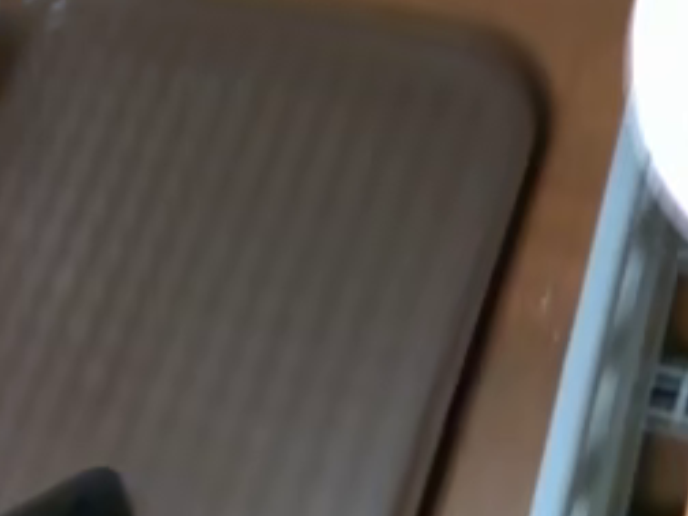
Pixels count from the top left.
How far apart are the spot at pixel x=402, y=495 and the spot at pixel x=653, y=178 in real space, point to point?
16.9 centimetres.
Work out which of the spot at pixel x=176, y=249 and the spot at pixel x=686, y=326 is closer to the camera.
The spot at pixel x=686, y=326.
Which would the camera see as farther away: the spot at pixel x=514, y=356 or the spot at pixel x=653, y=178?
The spot at pixel x=514, y=356.
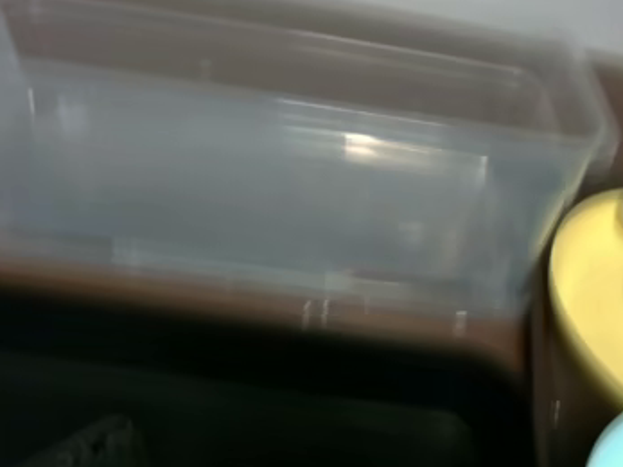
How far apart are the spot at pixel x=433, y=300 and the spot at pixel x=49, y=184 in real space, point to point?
19.1 centimetres.
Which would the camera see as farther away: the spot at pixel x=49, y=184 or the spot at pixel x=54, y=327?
The spot at pixel x=49, y=184.
